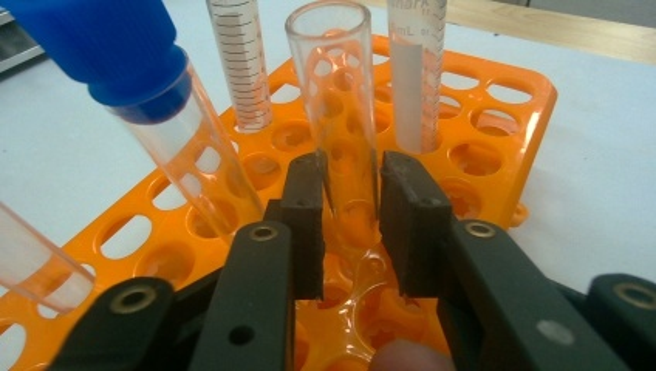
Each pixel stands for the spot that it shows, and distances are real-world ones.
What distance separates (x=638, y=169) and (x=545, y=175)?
0.05 meters

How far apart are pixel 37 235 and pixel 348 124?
0.274 feet

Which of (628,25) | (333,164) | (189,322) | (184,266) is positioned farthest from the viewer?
(628,25)

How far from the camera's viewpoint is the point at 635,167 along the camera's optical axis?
0.565ft

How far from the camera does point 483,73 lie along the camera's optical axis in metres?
0.15

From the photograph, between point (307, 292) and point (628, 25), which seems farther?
point (628, 25)

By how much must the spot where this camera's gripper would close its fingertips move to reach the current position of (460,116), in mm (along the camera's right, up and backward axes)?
(45, 35, -25)

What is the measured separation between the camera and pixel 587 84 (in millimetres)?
214

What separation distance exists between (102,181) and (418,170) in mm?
195

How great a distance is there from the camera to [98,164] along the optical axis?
0.689 ft

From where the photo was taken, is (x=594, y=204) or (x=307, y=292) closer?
(x=307, y=292)

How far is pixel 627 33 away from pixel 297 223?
1.181 ft

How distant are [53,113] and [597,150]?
359 mm

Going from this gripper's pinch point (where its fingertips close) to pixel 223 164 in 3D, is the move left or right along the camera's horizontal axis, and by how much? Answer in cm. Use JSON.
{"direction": "left", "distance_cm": 3.0}

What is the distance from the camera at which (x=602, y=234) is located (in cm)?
15.2

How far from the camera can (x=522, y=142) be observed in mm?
125

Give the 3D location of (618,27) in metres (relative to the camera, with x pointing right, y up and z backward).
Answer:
(0.252, 0.138, -0.291)

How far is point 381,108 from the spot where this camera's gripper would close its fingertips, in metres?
0.05

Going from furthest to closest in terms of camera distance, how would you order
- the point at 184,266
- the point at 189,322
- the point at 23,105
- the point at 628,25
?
the point at 628,25
the point at 23,105
the point at 184,266
the point at 189,322

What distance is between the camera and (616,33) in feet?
0.94

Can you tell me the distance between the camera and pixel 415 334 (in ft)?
0.27

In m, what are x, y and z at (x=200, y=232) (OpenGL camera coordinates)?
(-0.043, -0.016, -0.114)

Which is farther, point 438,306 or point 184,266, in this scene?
point 184,266

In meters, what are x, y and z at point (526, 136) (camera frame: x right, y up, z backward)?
(0.076, 0.018, -0.127)

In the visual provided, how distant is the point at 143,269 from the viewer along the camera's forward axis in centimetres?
10.8

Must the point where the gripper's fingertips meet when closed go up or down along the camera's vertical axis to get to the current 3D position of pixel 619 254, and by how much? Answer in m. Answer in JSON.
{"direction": "down", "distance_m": 0.024}

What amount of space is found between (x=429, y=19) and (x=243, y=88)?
0.07m
